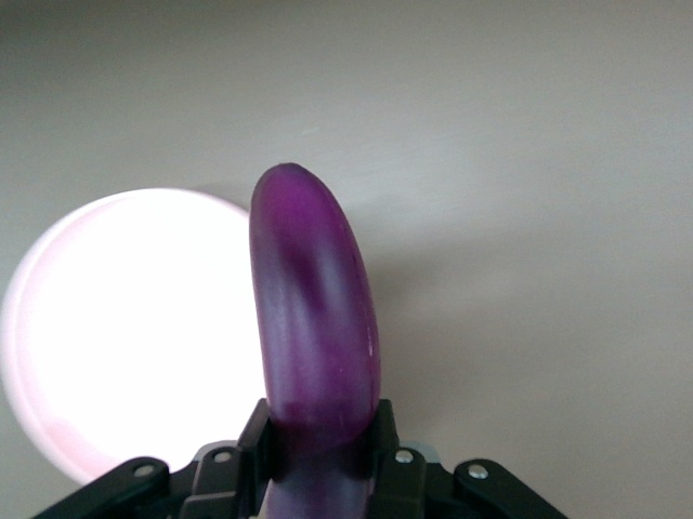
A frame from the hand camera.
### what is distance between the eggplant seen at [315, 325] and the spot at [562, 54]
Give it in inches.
Around 10 in

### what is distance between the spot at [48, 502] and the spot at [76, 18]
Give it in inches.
Around 13 in

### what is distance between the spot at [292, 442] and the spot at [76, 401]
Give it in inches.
Around 9 in

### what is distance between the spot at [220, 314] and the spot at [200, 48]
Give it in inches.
Around 7 in

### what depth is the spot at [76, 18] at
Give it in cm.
Around 27 cm

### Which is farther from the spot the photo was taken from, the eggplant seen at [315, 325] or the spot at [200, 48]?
The spot at [200, 48]

